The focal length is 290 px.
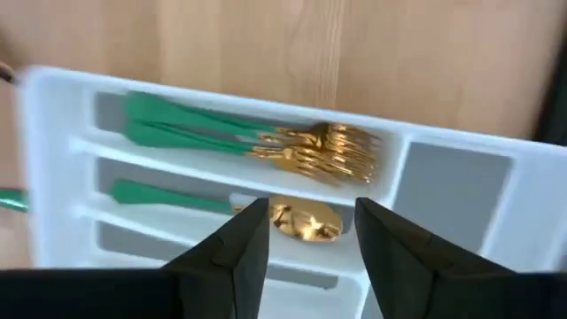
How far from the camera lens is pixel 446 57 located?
0.702 ft

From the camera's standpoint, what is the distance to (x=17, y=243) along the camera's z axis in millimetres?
280

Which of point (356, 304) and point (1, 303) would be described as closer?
point (1, 303)

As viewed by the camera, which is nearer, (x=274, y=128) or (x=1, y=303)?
(x=1, y=303)

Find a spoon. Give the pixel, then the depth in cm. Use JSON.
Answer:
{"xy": [301, 220], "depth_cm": 22.6}

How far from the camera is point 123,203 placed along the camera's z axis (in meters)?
0.254

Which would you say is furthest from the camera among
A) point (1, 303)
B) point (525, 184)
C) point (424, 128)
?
point (525, 184)

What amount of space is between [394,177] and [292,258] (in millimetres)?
99

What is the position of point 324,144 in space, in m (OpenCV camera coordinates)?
(0.029, -0.012, 0.213)

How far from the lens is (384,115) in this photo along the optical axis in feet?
0.748

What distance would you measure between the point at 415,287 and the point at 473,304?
0.70 inches

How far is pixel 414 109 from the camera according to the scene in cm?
22.5

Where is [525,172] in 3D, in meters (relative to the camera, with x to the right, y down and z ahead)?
(0.184, 0.008, 0.216)

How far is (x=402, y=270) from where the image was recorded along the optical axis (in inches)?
2.82

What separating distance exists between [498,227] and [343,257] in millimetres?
133

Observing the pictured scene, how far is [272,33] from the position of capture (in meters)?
0.217

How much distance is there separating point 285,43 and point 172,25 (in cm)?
8.9

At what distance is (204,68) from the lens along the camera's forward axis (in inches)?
8.93
